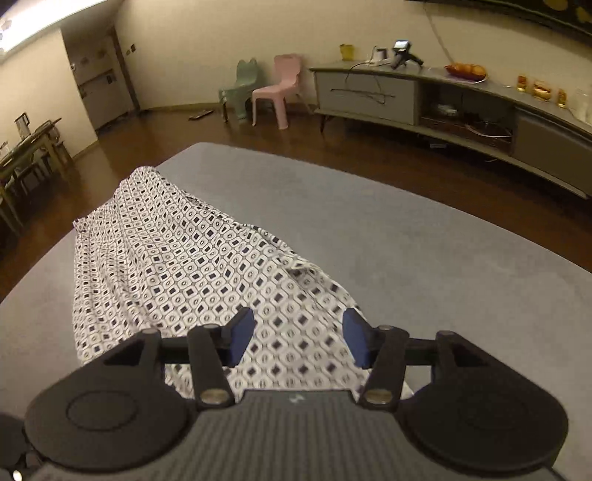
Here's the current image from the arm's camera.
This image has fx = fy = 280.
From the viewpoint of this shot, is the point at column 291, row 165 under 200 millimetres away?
no
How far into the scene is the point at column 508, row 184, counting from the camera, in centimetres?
104.3 centimetres
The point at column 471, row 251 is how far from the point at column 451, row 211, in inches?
2.8 inches
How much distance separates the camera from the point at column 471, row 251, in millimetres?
260 millimetres
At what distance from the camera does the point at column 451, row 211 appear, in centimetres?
30.8 centimetres
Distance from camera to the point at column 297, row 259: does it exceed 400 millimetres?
no
